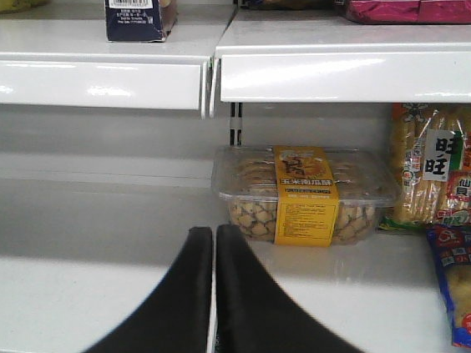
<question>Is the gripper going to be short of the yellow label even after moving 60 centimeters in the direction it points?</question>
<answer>No</answer>
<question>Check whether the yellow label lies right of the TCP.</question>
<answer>Yes</answer>
